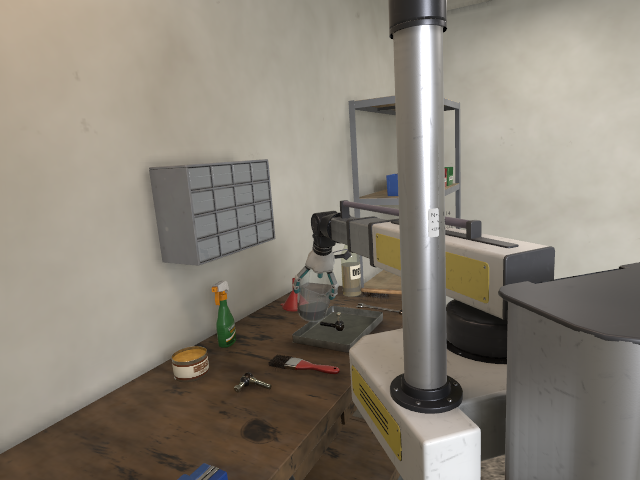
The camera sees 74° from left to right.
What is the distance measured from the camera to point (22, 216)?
3.267 ft

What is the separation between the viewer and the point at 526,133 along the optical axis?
3.23 m

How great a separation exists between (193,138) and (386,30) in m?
2.07

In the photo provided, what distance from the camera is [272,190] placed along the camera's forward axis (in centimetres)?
185.2

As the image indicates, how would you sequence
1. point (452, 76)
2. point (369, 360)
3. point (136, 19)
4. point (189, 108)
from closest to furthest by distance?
point (369, 360) → point (136, 19) → point (189, 108) → point (452, 76)

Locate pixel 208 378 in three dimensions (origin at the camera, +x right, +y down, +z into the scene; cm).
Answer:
(-32.8, 40.8, 124.4)

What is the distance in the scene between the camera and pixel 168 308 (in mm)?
1380

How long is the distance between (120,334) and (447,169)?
2357 millimetres

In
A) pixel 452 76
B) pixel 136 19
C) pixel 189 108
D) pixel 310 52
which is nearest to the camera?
pixel 136 19

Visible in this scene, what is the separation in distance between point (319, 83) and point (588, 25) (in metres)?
2.11

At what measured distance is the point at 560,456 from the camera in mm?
394

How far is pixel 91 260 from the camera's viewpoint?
1147 millimetres

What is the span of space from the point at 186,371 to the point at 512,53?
3.21 m

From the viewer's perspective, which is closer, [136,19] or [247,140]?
[136,19]

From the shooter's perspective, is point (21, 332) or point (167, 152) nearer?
point (21, 332)

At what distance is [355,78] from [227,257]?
4.915ft

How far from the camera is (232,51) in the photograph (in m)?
1.60

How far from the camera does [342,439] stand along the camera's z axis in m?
1.90

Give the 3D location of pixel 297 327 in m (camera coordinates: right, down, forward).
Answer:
(-0.084, 0.325, 1.571)

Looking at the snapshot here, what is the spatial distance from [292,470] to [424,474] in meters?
0.54

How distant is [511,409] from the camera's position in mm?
457

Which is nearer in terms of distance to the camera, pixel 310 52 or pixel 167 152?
pixel 167 152

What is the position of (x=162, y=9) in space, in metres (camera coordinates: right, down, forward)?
(-0.491, -0.718, 1.316)
